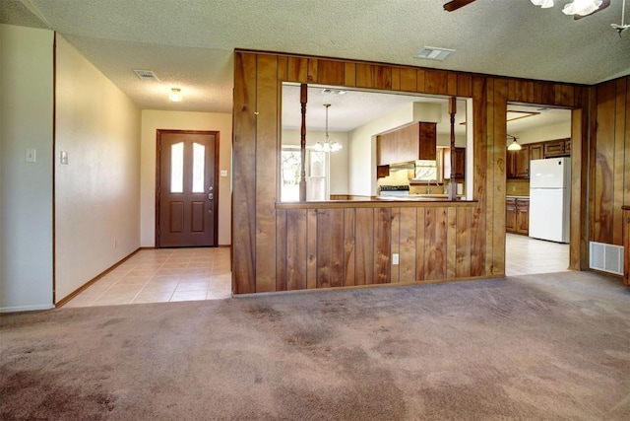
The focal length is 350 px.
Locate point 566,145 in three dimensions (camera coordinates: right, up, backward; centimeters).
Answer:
(510, 132, -700)

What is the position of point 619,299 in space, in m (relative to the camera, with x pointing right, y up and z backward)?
(2.95, -0.86, -3.34)

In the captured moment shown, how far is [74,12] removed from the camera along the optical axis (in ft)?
8.70

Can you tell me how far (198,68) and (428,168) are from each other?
6095 mm

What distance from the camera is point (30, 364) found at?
2033 mm

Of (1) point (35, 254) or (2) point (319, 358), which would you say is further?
(1) point (35, 254)

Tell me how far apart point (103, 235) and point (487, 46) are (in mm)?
4666

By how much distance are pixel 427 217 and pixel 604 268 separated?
2476mm

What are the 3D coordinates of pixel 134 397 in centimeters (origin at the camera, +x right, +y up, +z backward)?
(-90, -93, -172)

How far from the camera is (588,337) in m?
2.44

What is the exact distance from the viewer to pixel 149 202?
6.00 meters

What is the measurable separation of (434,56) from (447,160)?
16.5 feet

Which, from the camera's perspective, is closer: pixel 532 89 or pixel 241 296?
pixel 241 296

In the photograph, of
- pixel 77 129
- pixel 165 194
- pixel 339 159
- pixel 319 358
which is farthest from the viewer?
pixel 339 159

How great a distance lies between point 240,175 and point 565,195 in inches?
258

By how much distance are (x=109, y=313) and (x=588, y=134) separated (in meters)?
5.84

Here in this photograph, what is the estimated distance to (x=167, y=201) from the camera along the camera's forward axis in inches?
239

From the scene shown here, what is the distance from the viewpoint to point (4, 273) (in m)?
2.86

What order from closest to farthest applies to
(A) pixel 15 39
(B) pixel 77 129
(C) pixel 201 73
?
1. (A) pixel 15 39
2. (B) pixel 77 129
3. (C) pixel 201 73

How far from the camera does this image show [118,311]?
2.96 meters

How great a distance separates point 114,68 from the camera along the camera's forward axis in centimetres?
383

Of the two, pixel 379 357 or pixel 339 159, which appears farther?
pixel 339 159

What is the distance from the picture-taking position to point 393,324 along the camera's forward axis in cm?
268
